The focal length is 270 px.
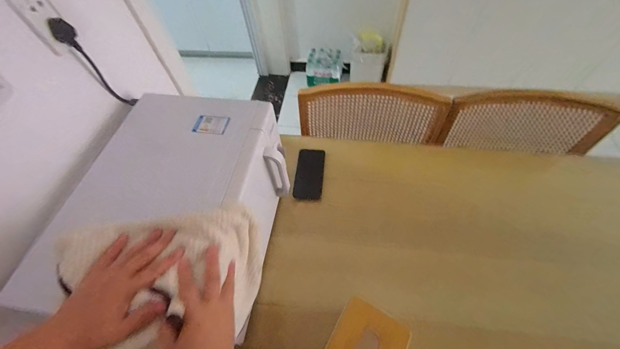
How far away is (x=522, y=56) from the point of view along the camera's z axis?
6.003ft

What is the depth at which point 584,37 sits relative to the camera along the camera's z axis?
1.616 m

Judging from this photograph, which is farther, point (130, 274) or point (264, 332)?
point (264, 332)

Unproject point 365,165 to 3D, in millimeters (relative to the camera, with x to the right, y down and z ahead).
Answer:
(161, -27, 771)

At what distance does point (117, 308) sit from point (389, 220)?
0.578 meters

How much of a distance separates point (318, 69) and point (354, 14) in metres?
0.453

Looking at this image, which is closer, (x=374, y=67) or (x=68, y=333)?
(x=68, y=333)

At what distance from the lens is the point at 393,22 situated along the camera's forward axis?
5.971 ft

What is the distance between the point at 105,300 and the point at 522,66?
97.36 inches

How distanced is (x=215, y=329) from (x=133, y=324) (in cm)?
9.4

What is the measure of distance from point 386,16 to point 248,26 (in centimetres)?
107.4

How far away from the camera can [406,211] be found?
710mm

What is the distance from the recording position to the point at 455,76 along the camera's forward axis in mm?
1879

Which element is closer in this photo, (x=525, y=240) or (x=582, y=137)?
(x=525, y=240)

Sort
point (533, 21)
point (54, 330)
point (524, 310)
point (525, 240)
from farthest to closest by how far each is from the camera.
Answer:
point (533, 21) → point (525, 240) → point (524, 310) → point (54, 330)

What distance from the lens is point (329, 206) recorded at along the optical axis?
2.410 feet

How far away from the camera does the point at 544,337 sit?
0.519 meters

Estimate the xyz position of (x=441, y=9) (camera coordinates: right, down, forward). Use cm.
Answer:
(80.3, -100.5, 162.2)

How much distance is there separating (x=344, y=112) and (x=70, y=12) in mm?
732

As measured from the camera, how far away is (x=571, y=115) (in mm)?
827

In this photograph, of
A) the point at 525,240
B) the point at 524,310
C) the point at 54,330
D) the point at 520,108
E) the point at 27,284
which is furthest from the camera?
the point at 520,108

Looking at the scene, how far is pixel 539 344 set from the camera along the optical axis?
519 millimetres

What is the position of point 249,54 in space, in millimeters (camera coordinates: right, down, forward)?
(-566, -1114, 2483)
